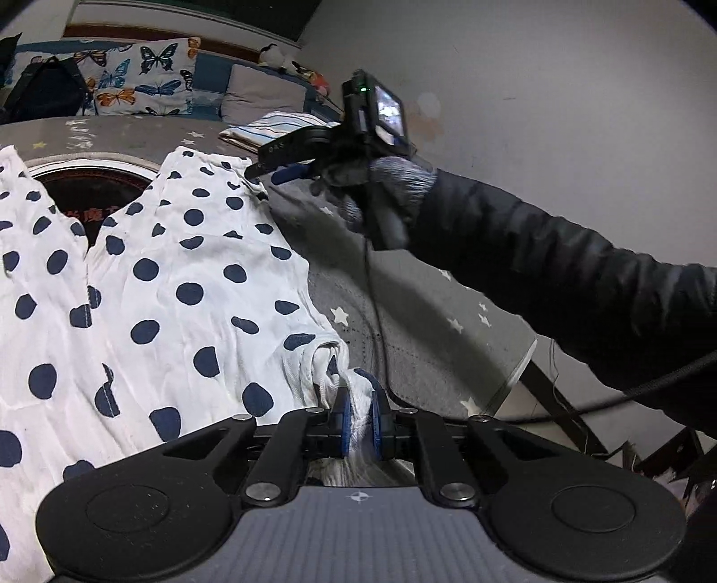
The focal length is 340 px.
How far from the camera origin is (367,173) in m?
0.293

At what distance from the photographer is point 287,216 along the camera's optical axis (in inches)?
14.95

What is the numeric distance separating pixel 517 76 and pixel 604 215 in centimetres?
91.3

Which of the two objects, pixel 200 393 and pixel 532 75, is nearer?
pixel 200 393

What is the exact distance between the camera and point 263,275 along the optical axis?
0.273 m

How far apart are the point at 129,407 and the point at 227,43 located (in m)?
2.618

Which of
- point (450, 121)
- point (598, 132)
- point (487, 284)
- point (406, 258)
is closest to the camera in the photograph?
point (487, 284)

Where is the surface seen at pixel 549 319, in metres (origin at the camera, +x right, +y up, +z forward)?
(0.183, -0.006, 0.287)

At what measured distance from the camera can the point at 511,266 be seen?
0.283 metres

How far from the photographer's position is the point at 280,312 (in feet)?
0.824

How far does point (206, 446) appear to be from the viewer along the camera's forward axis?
78 millimetres

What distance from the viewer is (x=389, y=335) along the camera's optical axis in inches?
12.14

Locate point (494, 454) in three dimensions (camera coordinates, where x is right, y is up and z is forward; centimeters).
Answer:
(3.3, -3.5, 7.2)

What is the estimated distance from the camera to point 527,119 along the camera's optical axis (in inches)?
56.08

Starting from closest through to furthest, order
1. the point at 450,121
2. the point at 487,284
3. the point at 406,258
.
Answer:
the point at 487,284 → the point at 406,258 → the point at 450,121

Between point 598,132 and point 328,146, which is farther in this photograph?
point 598,132

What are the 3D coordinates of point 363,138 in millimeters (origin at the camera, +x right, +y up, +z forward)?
(2, 159, 274)

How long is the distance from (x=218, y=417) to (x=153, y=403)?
0.121 ft

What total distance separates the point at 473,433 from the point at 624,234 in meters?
1.783

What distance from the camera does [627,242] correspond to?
4.074 ft

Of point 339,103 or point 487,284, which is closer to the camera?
point 487,284

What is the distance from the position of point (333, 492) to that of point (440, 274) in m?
0.447

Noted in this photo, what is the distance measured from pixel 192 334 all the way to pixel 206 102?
200.9 cm
